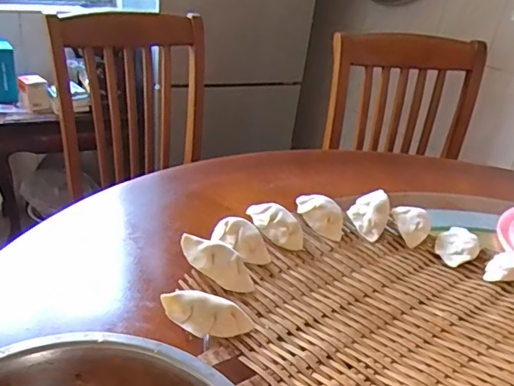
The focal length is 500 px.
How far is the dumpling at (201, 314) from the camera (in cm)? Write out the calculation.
Endpoints: (160, 302), (254, 326)
Physical size ≈ 8.0 cm
Size in pixels = √((254 - 160)² + (326 - 302)²) = 97 px
Depth = focal length · physical size / size in pixels = 500 · 8.0 / 97 = 41.2 cm
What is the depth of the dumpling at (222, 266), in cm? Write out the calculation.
Endpoints: (181, 237), (254, 289)
Physical size ≈ 8.4 cm
Size in pixels = √((254 - 181)² + (289 - 237)²) = 90 px
Depth = focal length · physical size / size in pixels = 500 · 8.4 / 90 = 46.7 cm
